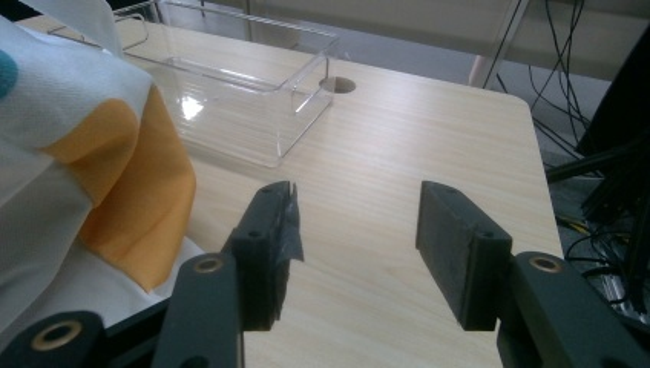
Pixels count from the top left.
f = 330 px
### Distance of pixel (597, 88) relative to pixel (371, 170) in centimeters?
The distance is about 181.2cm.

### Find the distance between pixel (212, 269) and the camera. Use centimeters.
Roughly 6.5cm from the viewpoint.

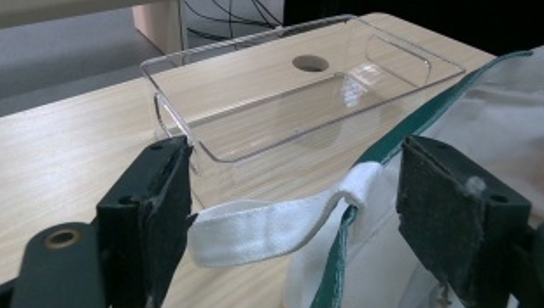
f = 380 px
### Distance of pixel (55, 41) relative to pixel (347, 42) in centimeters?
The distance is about 181.4cm.

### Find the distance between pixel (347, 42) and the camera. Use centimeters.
Roughly 55.2cm from the viewpoint.

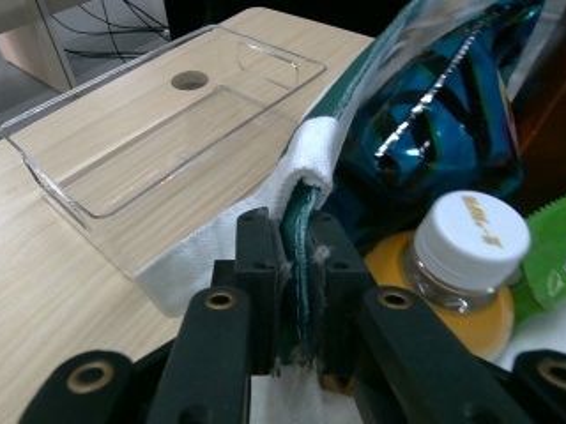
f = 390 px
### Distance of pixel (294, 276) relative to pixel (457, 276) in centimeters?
The distance is about 6.2cm.

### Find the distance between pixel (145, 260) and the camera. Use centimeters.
Roughly 30.7cm from the viewpoint.

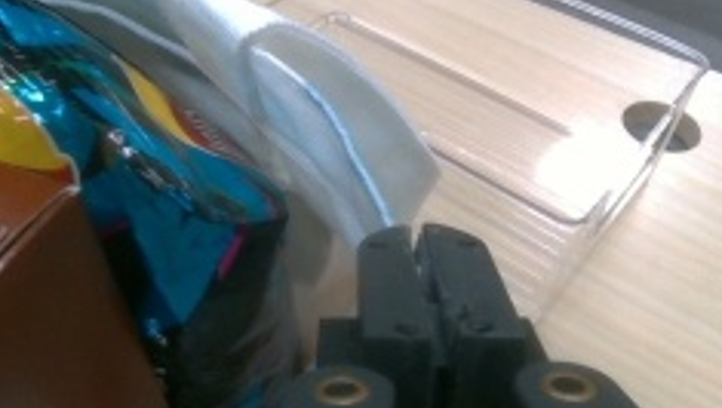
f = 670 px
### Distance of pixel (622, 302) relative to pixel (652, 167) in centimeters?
The distance is about 10.4cm.

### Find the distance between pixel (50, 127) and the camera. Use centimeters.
Roughly 12.9cm from the viewpoint.

